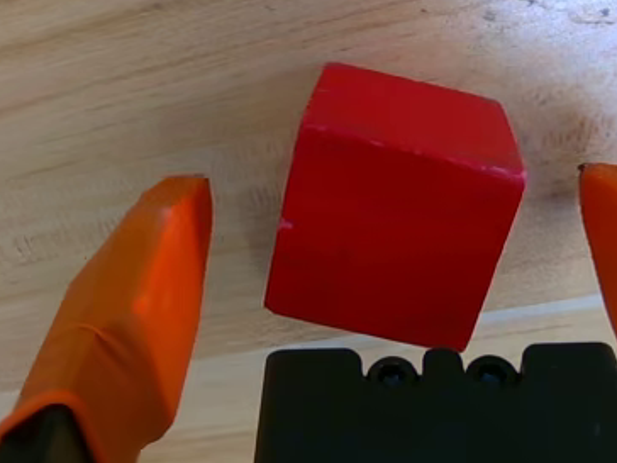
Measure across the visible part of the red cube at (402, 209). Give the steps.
Real size ≈ 3.6 cm
Edges: (288, 183), (506, 234)
Size in pixels = sqrt((506 - 288)^2 + (234 - 183)^2) = 224 px
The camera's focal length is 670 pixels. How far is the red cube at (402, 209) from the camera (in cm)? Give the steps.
Distance from the camera = focal length * real size / size in pixels = 670 * 3.6 / 224 = 10.8 cm
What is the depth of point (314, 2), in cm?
14.4
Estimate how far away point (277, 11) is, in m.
0.146
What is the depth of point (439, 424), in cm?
6.9
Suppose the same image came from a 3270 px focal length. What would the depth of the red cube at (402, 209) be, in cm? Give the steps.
Distance from the camera = focal length * real size / size in pixels = 3270 * 3.6 / 224 = 52.6 cm
